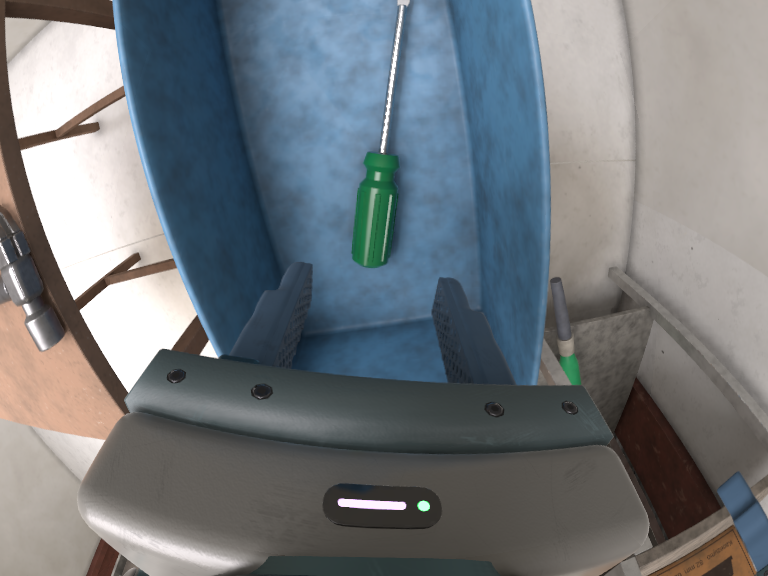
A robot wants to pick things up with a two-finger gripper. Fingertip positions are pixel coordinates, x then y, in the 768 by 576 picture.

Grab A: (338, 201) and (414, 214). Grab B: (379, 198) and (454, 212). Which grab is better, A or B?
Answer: A

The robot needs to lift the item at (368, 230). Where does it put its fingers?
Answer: [[344, 203], [407, 210]]

